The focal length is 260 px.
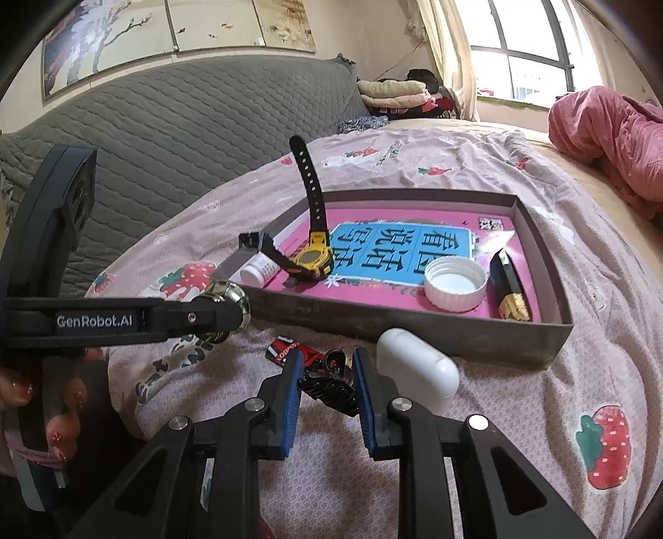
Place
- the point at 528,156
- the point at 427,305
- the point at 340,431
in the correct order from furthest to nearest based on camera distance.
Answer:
the point at 528,156
the point at 427,305
the point at 340,431

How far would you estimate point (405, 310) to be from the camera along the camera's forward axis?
0.144 m

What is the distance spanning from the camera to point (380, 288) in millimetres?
211

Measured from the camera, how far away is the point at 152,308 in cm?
8.5

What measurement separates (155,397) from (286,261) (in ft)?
0.567

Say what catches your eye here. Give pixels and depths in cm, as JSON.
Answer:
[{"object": "black clip", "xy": [329, 385], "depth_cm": 12.4}]

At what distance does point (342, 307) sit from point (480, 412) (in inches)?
4.43

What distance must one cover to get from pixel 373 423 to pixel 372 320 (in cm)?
9.2

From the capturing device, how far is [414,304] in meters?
0.189

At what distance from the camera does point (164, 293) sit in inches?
11.59

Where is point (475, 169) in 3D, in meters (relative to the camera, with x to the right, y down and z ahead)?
(0.300, -0.249, 0.421)

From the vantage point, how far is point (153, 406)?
0.169 meters

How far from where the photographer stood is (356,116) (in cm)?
141.7

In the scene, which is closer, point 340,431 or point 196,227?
point 340,431

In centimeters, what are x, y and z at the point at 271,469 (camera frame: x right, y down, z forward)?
(-3.5, 10.7, 12.2)

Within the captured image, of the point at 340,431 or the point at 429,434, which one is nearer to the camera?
the point at 429,434

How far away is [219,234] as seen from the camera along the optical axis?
39.2 centimetres

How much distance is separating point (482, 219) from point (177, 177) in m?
0.772
